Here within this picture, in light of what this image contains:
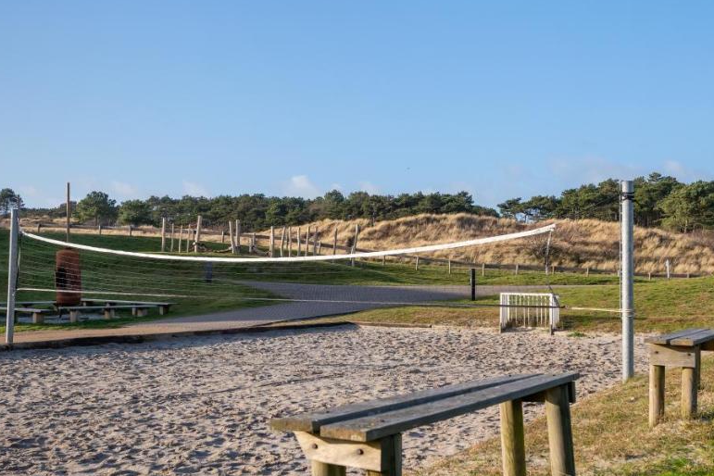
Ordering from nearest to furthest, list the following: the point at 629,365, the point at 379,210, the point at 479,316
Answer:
1. the point at 629,365
2. the point at 479,316
3. the point at 379,210

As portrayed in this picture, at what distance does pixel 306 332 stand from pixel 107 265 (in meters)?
18.5

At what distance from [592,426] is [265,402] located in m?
3.34

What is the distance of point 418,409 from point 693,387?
3343 millimetres

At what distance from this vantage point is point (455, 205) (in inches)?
2727

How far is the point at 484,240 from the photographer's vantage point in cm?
1002

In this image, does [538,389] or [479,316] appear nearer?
[538,389]

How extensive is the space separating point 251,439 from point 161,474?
41.8 inches

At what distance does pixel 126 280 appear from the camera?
28.2 metres

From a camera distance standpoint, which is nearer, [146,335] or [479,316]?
[146,335]

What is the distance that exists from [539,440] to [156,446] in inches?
112

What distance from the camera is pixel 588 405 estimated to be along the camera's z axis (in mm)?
6839

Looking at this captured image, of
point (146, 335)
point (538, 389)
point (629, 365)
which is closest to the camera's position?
point (538, 389)

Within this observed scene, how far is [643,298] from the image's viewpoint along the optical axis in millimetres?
19158

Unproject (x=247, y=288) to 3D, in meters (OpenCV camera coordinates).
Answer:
(-3.66, 1.71, 26.43)

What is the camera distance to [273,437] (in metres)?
6.18

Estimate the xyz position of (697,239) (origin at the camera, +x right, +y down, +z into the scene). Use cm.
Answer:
(2103, 9, 4746)

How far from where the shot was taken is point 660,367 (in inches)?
222

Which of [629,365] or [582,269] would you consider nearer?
[629,365]

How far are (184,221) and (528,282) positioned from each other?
43.6 metres

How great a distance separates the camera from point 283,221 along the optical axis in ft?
226

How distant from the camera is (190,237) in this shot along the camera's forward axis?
41.8 meters

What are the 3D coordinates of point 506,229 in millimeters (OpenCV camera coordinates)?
(9966, -571, 51895)
